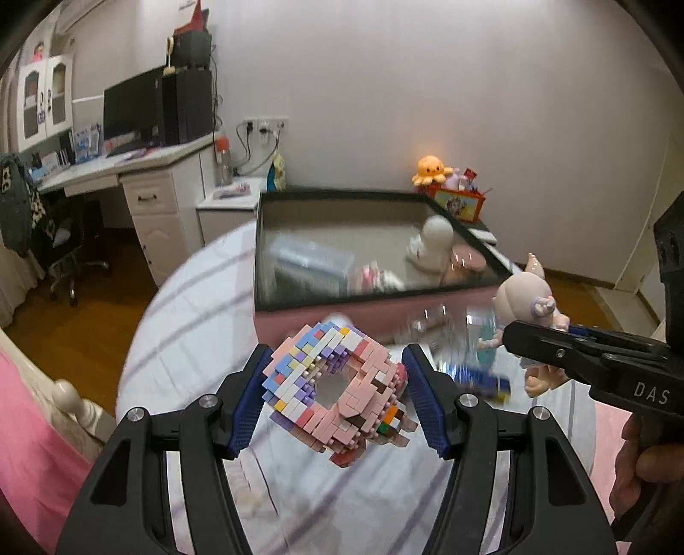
- Tell me the distance from the viewpoint to the doll near (530, 307).
A: 8.7 in B: 16.6 in C: 4.6 in
- C
- Tell me the distance from the viewpoint to the orange plush octopus near (431, 168).
A: 44.9 in B: 72.2 in
- A
- Compare the spot at pixel (428, 420) with the spot at pixel (405, 106): which one is closer to the camera?
A: the spot at pixel (428, 420) B: the spot at pixel (405, 106)
- A
- From the camera, how far is the blue card near (483, 380)?
A: 17.1 in B: 7.9 in C: 37.0 in D: 80.0 in
- B
- Depth reading at the pink box near (470, 299)?
A: 19.1 in B: 9.9 in
- B
- Relative to the camera, is the spot at pixel (386, 242) farther off than the white desk near (141, 167)?
A: Yes B: No
- B
